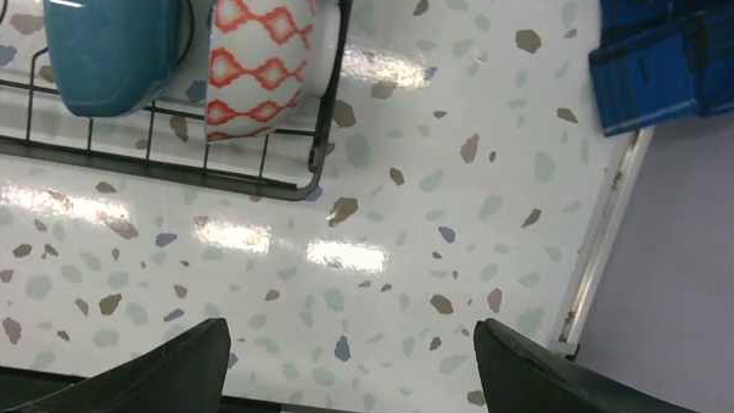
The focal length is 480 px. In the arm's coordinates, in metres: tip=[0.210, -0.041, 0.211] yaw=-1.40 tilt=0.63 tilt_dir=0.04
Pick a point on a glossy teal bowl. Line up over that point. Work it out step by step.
Glossy teal bowl: at (110, 20)
Where the gripper would land: (326, 224)
Gap right in the image ≈ -0.093 m
Gap up in the image ≈ 0.106 m
Image right, in the arm's axes = (cos(yaw), sin(yaw)) = (cos(-1.40), sin(-1.40)) = (0.170, -0.985)
Image up, in the arm's axes = (-sin(yaw), cos(yaw)) = (0.985, 0.170)
Move = gap right · image right + gap up · image up = -0.093 · (0.170, -0.985) + 0.106 · (0.985, 0.170) = (0.089, 0.110) m
New position = tip + move = (0.210, -0.041) + (0.089, 0.110) = (0.299, 0.069) m
Distance to move = √(0.089² + 0.110²) = 0.141 m
Already lined up (within 0.02 m)? 0.141 ≥ 0.02, so no
